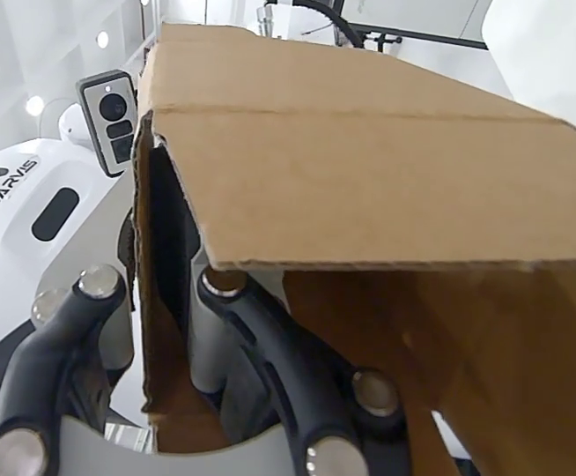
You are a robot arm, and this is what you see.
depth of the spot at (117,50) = 5433 mm
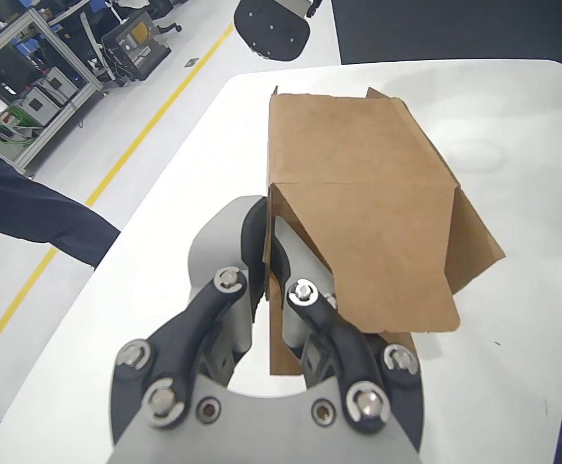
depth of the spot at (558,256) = 251 mm
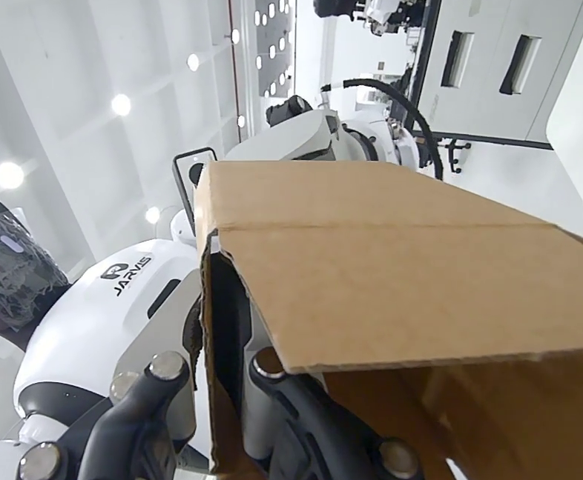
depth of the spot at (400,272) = 96 mm
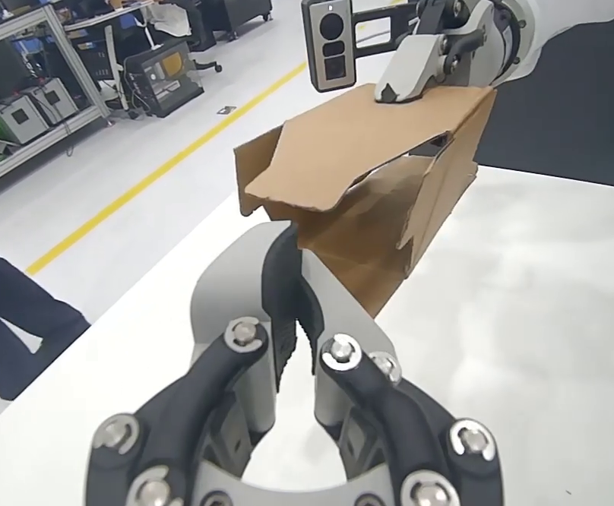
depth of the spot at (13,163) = 2381 mm
